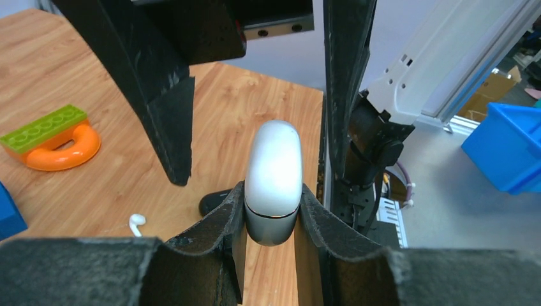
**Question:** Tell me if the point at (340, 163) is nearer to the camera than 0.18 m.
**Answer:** Yes.

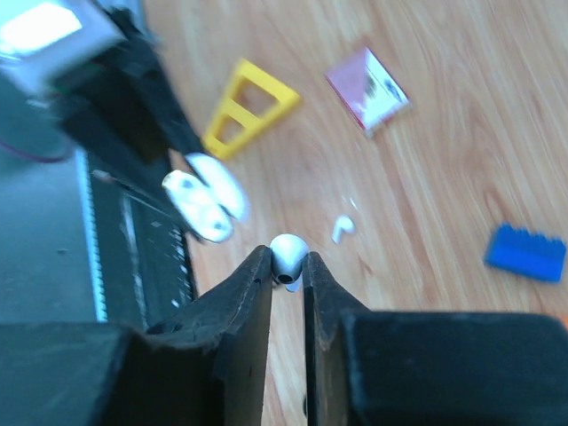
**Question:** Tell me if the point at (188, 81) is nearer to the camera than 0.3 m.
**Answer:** No.

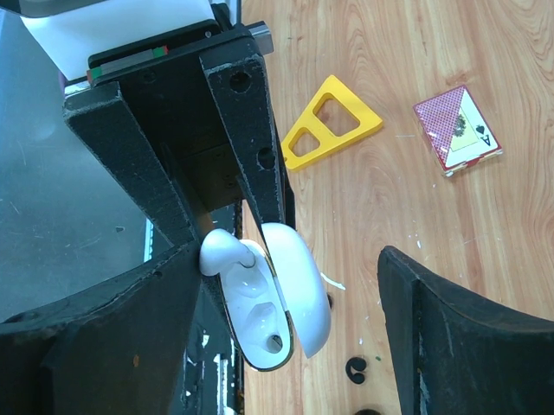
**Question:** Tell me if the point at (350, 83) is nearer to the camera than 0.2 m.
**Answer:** No.

